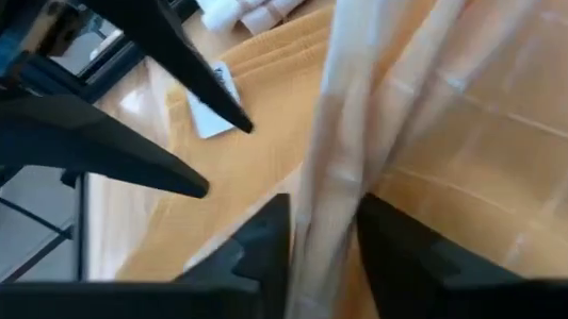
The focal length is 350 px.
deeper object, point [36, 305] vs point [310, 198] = Point [310, 198].
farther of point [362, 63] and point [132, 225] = Point [132, 225].
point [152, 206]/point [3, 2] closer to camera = Point [3, 2].
